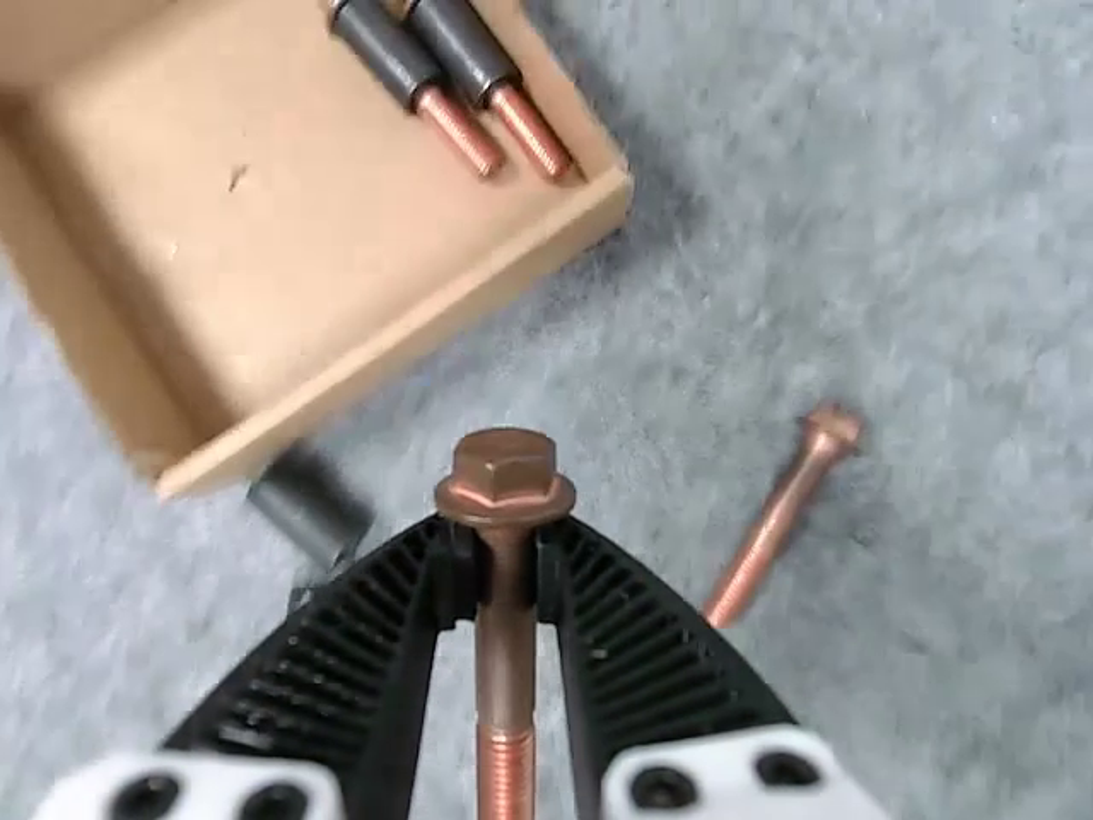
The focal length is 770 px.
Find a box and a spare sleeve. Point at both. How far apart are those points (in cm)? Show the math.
Box: at (410, 325), depth: about 21.4 cm
Spare sleeve: at (306, 506), depth: about 25.0 cm
Gap in the image plane: about 6.7 cm
Depth gap = 25.0 - 21.4 = 3.6 cm
Straight-line distance = sqrt(gap in the image plane^2 + depth gap^2) = sqrt(6.7^2 + 3.6^2) = 7.6 cm
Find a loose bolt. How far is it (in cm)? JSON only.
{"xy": [779, 509], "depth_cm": 23.3}
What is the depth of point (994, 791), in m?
0.23
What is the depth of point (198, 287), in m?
0.26
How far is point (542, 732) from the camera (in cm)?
24.5
